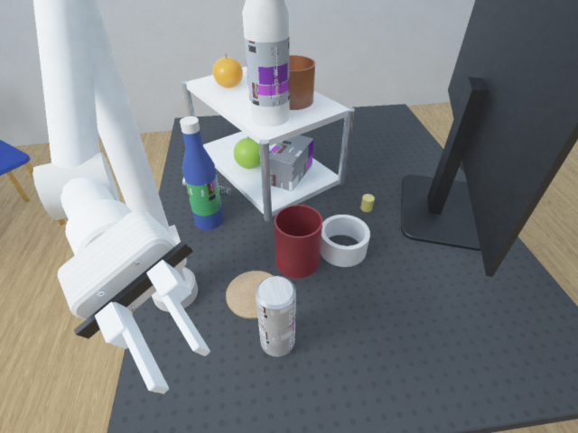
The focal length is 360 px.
As for the box near [291, 161] and the bottle near [200, 178], the farther away is the box.
The image puts pixel [166, 196] at a depth of 820mm.
Between the mug near [297, 249] and the can near [276, 315], the one that comes first in depth is the can.
The z-distance from the camera to pixel [68, 363] is 1479mm.
From the lens, pixel [55, 90] is about 338mm away.
The camera depth at pixel [296, 185] is 824mm.
